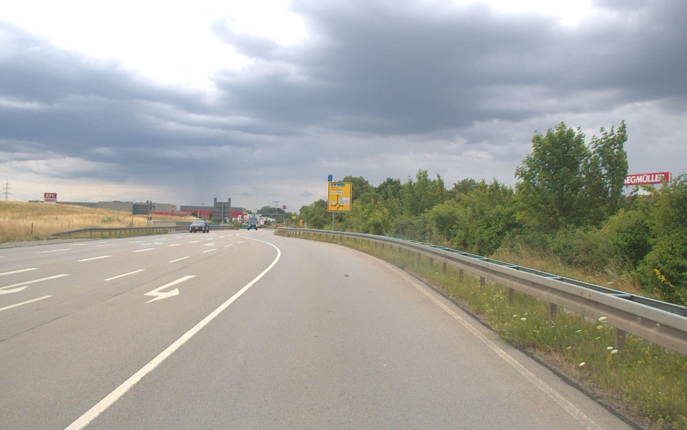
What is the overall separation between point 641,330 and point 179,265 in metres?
16.2

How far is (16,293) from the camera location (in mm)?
12152

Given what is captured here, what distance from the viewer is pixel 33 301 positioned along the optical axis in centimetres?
1097

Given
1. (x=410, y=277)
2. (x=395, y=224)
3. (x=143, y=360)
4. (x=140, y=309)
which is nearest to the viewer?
(x=143, y=360)

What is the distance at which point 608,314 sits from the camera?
20.5ft

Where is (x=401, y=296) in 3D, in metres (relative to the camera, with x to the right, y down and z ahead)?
(1.15, 1.54, 11.92)

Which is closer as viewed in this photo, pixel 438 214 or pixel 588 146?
pixel 588 146

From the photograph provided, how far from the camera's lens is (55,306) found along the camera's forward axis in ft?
33.9

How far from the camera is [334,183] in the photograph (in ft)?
193

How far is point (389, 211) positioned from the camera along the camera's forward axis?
4885 centimetres

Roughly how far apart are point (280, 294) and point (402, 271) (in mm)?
6105

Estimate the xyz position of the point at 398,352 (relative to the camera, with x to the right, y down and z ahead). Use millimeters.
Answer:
(626, 1499, 6849)

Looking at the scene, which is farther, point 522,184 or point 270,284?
point 522,184

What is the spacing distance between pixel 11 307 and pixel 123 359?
496 cm

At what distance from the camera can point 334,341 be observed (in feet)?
24.7

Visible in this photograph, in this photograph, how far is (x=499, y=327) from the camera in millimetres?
7668

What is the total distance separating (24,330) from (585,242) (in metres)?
14.9

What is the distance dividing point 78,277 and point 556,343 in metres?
12.7

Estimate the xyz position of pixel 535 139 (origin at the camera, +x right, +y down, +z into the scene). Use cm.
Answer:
(692, -259, 2159)

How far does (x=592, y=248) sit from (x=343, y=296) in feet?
29.9

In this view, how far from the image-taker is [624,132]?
20636 mm

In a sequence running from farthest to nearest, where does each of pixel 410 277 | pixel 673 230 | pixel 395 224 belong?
pixel 395 224 → pixel 410 277 → pixel 673 230

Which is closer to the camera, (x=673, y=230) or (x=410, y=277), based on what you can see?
(x=673, y=230)
